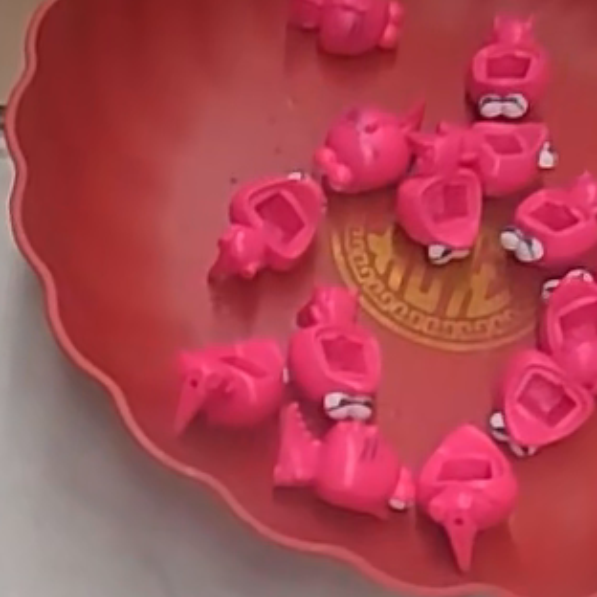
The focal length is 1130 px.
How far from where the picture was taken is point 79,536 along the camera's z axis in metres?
0.28

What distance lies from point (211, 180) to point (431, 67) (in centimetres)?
9.0

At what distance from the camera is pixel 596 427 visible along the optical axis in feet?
1.04

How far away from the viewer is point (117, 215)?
329 millimetres

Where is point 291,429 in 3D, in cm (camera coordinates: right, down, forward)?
(-0.2, 3.3, 28.4)

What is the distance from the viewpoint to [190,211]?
33.3 centimetres

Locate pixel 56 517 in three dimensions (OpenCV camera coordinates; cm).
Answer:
(-6.1, 5.5, 28.3)

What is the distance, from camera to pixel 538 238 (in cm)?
32.4

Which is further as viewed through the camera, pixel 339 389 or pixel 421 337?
pixel 421 337

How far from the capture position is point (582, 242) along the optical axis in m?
0.33

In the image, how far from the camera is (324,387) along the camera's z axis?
0.961 ft

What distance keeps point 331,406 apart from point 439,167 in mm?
81

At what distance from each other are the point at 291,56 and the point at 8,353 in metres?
0.14

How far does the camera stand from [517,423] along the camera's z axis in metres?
0.30

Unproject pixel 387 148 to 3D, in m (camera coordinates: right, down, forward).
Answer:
(0.026, -0.044, 0.334)

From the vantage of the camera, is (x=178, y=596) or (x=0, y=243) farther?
(x=0, y=243)

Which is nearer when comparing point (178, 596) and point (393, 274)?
point (178, 596)

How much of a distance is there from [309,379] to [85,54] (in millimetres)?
112

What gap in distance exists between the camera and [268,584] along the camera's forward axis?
0.28 metres

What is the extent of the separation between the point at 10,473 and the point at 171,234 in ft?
0.28

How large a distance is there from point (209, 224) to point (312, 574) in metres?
0.11
